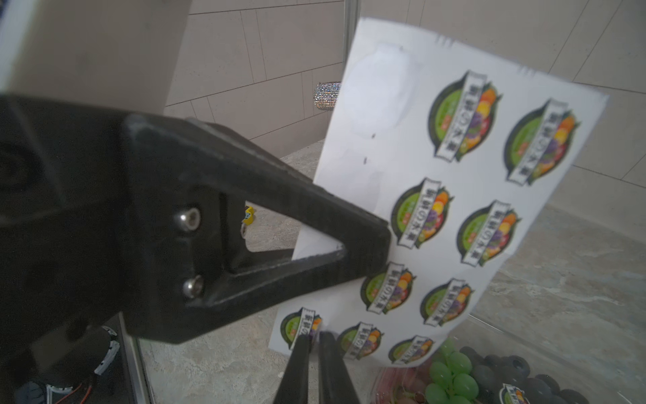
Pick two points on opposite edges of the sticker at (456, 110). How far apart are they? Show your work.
True size ≈ 1.9 cm
Opposite edges: (441, 92), (482, 141)
Apparent size = √((482 − 441)² + (141 − 92)²) = 64 px
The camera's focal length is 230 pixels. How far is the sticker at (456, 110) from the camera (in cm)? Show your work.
Distance from the camera = focal length × true size ÷ apparent size = 230 × 1.9 ÷ 64 = 6.8 cm
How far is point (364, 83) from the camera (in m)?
0.069
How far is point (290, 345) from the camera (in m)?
0.099
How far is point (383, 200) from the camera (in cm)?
7.8
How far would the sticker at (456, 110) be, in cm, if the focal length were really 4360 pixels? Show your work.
Distance from the camera = focal length × true size ÷ apparent size = 4360 × 1.9 ÷ 64 = 129.4 cm
